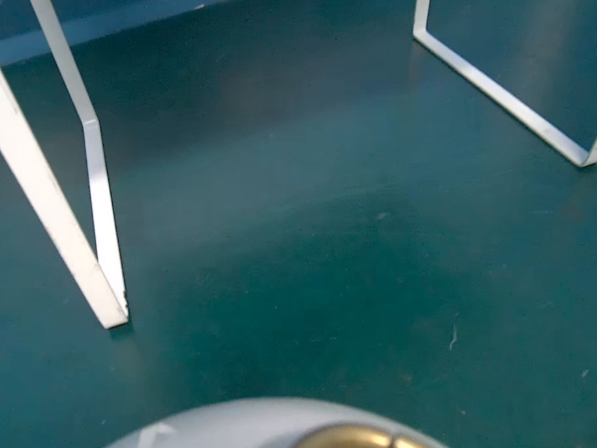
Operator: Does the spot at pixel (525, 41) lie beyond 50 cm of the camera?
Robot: No
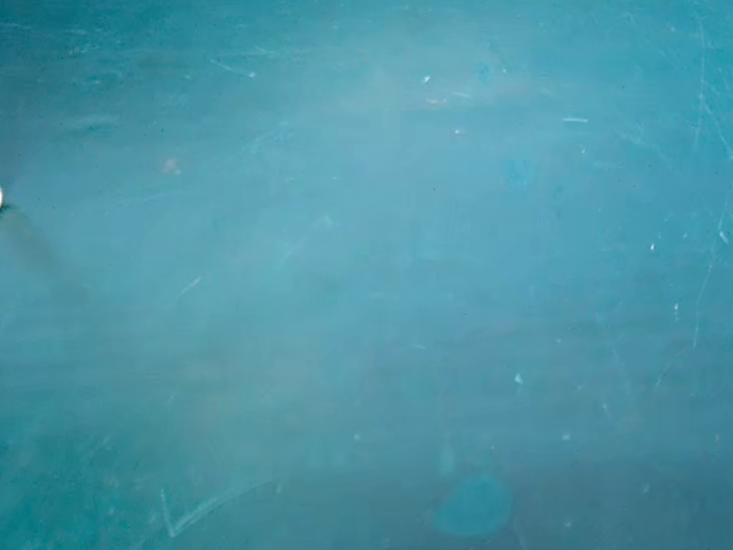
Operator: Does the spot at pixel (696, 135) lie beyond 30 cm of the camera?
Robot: No
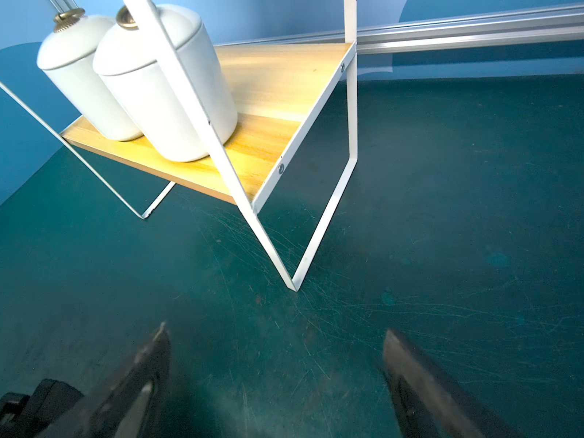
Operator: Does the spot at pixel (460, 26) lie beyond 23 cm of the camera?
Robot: Yes
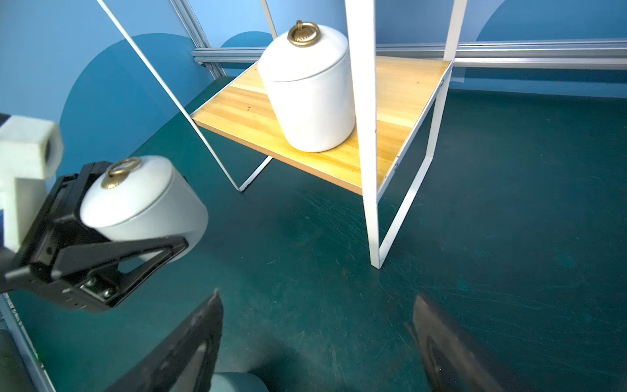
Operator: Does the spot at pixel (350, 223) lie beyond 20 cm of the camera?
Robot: Yes
